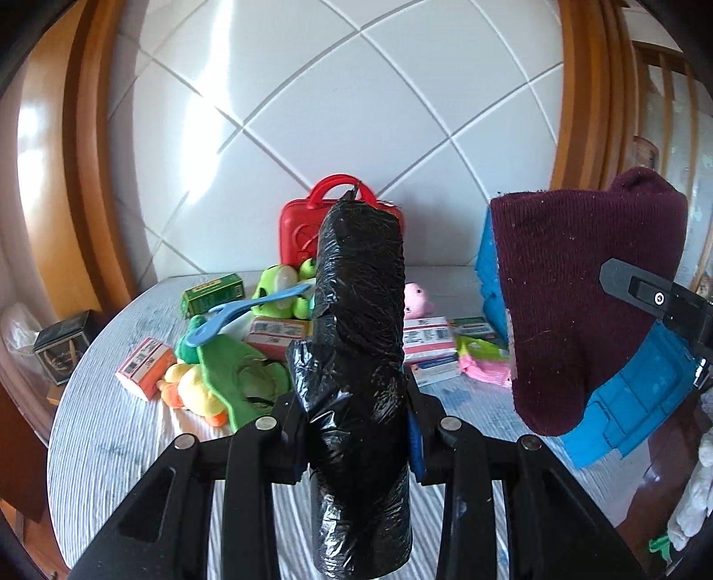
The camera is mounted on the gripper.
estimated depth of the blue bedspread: Not in frame.
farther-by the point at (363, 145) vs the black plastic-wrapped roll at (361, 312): 55.2 cm.
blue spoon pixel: (236, 308)
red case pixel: (303, 231)
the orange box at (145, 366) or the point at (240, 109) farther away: The point at (240, 109).
